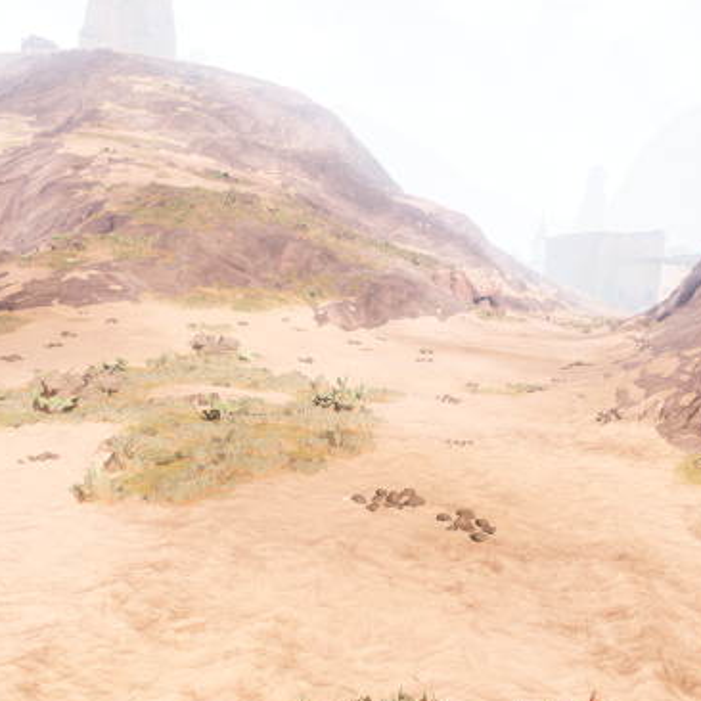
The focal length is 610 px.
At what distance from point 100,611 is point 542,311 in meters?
50.1

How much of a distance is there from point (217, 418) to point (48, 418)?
8.17 feet

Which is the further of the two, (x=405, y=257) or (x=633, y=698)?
(x=405, y=257)

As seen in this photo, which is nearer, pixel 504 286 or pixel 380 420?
pixel 380 420

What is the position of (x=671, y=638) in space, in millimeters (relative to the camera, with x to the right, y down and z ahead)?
(2503, 2253, 4342)

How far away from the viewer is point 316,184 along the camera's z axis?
56.5m

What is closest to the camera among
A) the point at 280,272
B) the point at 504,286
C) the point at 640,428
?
the point at 640,428

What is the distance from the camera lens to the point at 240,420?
10.8 metres

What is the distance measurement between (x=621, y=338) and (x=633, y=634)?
24388mm

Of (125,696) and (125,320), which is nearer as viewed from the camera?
(125,696)

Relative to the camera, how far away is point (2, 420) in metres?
10.5

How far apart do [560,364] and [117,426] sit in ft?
48.2

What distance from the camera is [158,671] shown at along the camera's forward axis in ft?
13.6

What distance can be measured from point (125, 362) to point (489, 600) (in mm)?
11740

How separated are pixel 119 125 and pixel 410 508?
184ft

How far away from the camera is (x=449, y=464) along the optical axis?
28.6 feet

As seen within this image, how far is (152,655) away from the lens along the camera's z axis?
4334 millimetres

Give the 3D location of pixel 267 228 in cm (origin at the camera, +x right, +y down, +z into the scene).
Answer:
(-391, -608, 3248)

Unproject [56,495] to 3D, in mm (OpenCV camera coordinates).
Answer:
(-3149, 1617, 7320)

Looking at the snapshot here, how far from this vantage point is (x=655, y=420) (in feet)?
33.3

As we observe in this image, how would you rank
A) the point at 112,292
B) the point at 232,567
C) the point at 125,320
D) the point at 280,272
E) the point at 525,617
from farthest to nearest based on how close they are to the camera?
1. the point at 280,272
2. the point at 112,292
3. the point at 125,320
4. the point at 232,567
5. the point at 525,617

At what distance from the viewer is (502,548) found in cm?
595

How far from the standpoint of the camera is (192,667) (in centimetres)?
421
